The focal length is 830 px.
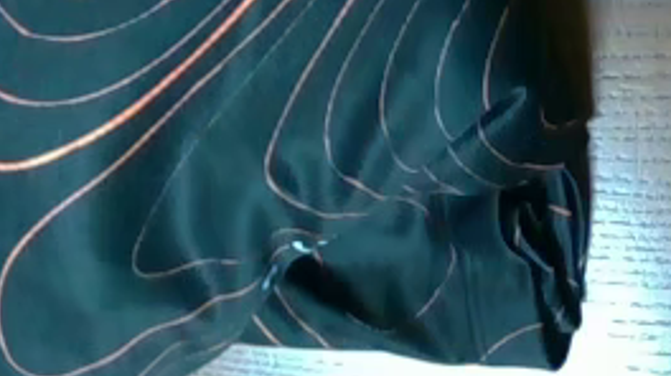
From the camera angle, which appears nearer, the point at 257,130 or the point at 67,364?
the point at 257,130

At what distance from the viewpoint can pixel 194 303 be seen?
0.659 feet

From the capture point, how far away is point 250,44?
177 millimetres

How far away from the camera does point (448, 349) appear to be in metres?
0.219

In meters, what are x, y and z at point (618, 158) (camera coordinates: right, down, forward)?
(0.071, -0.008, 0.200)

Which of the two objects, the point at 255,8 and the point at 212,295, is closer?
the point at 255,8

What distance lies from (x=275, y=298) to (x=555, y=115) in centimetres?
8.4

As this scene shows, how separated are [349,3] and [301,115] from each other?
0.025 m

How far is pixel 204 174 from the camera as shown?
0.189 meters

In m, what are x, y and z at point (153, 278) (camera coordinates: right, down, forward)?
(-0.040, 0.021, 0.198)

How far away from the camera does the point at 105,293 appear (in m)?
0.200

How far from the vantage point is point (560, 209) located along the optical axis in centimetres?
20.4

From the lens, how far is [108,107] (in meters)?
0.187

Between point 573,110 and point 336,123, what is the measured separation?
0.193 ft

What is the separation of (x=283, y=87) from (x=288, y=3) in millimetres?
17

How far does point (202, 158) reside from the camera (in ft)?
0.615

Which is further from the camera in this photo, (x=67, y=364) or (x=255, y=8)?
(x=67, y=364)

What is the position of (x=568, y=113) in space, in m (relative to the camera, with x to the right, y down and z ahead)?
(0.056, -0.018, 0.192)

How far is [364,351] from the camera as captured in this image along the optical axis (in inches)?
9.82

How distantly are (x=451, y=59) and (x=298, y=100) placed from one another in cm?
3.3

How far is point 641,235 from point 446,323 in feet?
0.185
